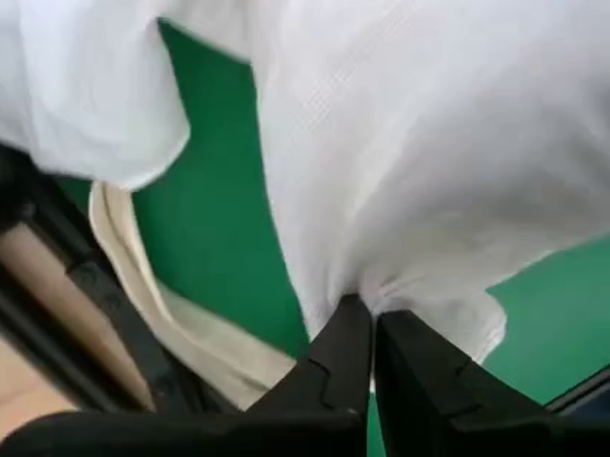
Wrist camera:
depth to the spot at pixel (216, 138) (inches): 10.3
camera-nearest of the spot at pixel (251, 248) and the spot at pixel (395, 339): spot at pixel (395, 339)
the spot at pixel (484, 435) vs the spot at pixel (13, 29) closest: spot at pixel (484, 435)
farther of the spot at pixel (123, 134) and the spot at pixel (101, 424): spot at pixel (123, 134)
